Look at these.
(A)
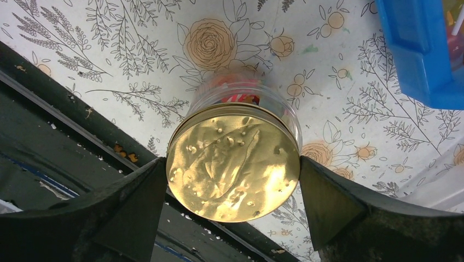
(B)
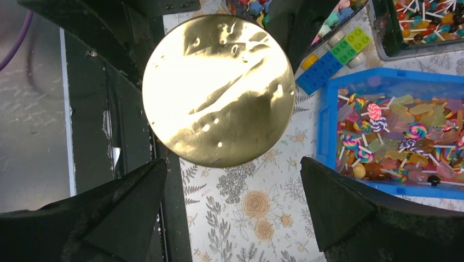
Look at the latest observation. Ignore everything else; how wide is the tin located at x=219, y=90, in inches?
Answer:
3.2 inches
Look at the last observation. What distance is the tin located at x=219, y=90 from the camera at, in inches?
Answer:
5.0 inches
